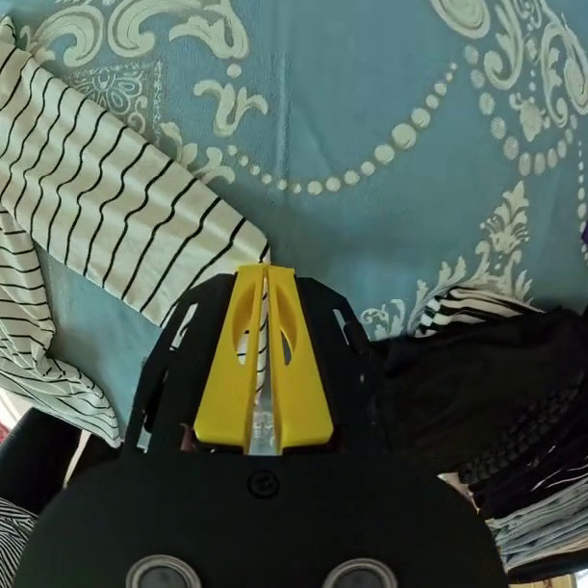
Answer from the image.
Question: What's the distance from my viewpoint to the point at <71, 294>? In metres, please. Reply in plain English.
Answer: The depth of the point at <71, 294> is 0.233 metres.

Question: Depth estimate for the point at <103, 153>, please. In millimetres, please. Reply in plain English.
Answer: The point at <103, 153> lies at roughly 161 millimetres from the camera.

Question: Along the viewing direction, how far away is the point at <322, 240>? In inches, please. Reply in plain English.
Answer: In this image, the depth of the point at <322, 240> is roughly 8.4 inches.

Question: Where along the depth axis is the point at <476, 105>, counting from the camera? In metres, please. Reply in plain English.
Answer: In camera coordinates, the point at <476, 105> has a depth of 0.156 metres.

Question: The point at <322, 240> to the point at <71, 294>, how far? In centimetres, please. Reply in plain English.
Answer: The point at <71, 294> lies at a distance from the point at <322, 240> of about 27.1 centimetres.

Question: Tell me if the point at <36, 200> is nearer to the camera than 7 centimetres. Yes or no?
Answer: no

